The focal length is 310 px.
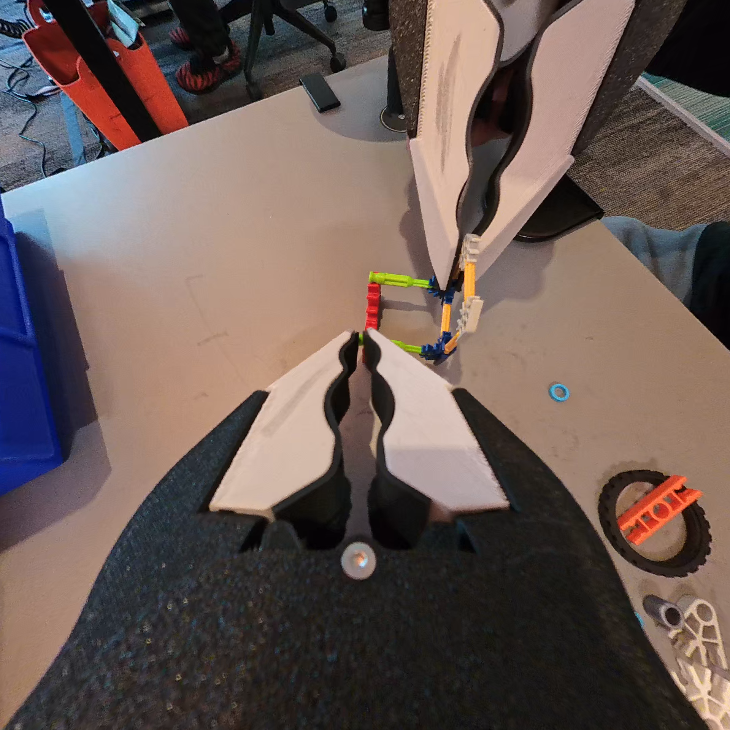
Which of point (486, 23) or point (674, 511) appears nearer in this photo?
point (486, 23)

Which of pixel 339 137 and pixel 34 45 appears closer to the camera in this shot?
pixel 339 137

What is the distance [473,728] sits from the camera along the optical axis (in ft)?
0.12

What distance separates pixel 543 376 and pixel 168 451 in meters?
0.21

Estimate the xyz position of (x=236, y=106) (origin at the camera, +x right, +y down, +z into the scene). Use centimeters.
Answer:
(-55.4, -111.2, 131.8)

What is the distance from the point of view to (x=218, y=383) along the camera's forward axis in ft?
0.58

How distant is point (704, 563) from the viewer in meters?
0.14

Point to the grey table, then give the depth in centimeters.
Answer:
(237,237), 21.1 centimeters

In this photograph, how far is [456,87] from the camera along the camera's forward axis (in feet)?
0.36

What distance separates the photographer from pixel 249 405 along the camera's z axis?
9.0cm

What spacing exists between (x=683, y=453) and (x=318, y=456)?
7.65 inches

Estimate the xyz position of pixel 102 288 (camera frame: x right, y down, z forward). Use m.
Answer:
(-0.171, -0.050, 0.200)

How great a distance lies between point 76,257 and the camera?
20.8cm

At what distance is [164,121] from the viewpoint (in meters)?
1.20

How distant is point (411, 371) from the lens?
4.09 inches

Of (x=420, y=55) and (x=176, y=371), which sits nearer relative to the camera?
(x=420, y=55)

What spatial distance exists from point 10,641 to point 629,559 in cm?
28.3

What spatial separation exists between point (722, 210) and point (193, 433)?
1754mm
